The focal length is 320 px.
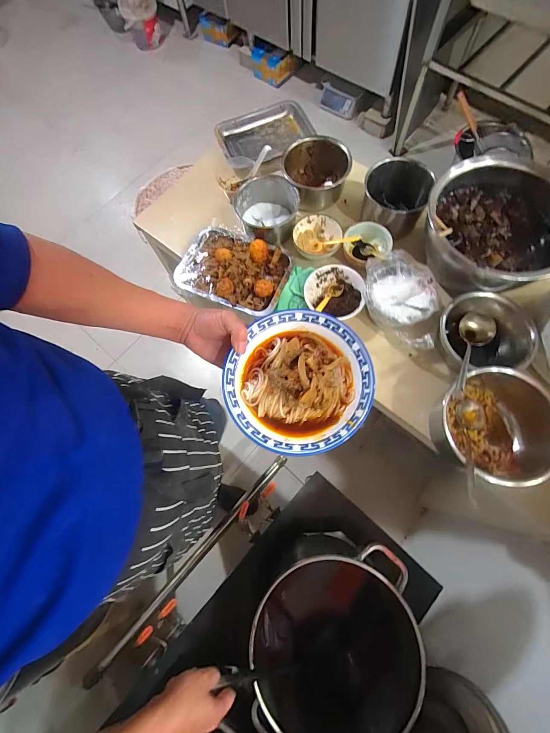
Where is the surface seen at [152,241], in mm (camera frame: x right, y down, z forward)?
(-333, -339, 873)

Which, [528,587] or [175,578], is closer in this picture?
[528,587]

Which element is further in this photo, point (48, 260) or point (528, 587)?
point (528, 587)

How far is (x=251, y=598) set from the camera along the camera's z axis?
915 mm

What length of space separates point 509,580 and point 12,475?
950 mm

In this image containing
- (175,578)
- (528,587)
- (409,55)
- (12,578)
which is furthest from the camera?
(409,55)

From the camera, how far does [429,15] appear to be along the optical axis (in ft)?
4.57

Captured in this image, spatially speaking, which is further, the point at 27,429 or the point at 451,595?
the point at 451,595

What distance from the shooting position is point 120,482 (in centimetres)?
35.3

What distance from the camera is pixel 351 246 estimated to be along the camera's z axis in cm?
77.6

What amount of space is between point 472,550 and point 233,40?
2934 mm

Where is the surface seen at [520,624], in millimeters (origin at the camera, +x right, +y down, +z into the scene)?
(484, 510, 633)

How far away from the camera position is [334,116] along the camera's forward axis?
2.01 m

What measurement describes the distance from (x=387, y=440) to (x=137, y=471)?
1106mm

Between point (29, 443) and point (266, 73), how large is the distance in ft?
8.64

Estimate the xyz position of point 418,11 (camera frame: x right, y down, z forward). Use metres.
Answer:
(0.640, -1.582, 1.430)

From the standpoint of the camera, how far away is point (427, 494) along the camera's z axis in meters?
1.27

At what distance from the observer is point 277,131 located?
936mm

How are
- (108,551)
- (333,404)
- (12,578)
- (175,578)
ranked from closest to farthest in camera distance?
(12,578), (108,551), (333,404), (175,578)

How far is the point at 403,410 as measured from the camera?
66.8 cm

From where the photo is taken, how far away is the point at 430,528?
118.4 centimetres

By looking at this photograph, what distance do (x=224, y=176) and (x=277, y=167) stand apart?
145mm

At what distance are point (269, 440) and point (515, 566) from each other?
0.72 meters
